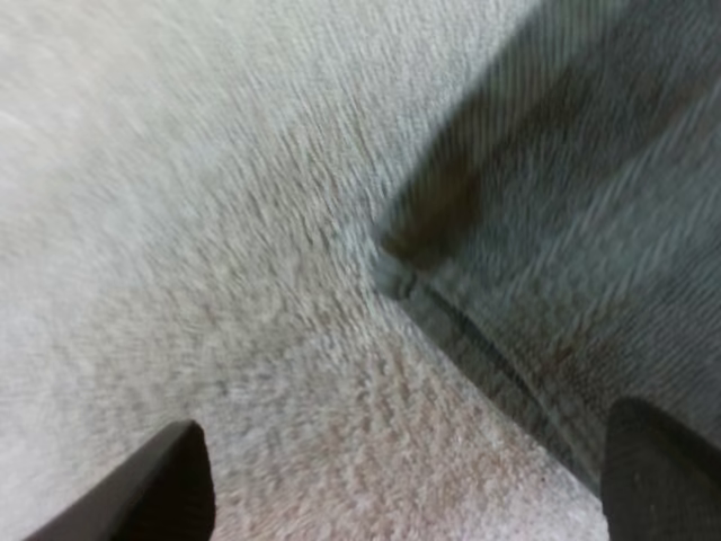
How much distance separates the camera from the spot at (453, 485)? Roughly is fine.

0.18 m.

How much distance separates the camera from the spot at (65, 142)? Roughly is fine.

0.19 m.

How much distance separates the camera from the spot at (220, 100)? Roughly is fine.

0.19 m.

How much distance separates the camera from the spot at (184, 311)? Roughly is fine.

0.19 m.

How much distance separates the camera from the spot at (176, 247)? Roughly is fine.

0.19 m.

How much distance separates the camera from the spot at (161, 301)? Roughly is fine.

0.19 m.

